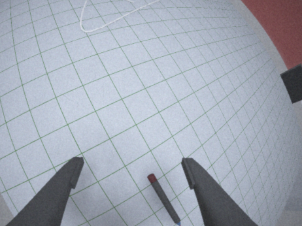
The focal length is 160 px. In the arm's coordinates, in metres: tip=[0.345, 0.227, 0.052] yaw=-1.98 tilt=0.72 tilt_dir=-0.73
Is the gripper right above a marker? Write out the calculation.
Marker: at (164, 198)
Spot straight below the gripper: (114, 159)
Offset right in the image ≈ 0.076 m
Offset up in the image ≈ -0.064 m
Image right, in the arm's axes = (cos(yaw), sin(yaw)) = (cos(-1.98), sin(-1.98)) = (-0.398, -0.917)
Image up, in the arm's axes = (-sin(yaw), cos(yaw)) = (0.917, -0.398)
Move = offset right * image right + offset up * image up = 0.076 * (-0.398, -0.917) + (-0.064) * (0.917, -0.398) = (-0.089, -0.044) m
Goal = tip + move = (0.345, 0.227) + (-0.089, -0.044) = (0.256, 0.183) m
Length of the move = sqrt((-0.089)^2 + (-0.044)^2) = 0.099 m
Lined up (within 0.02 m)? 0.099 >= 0.02, so no
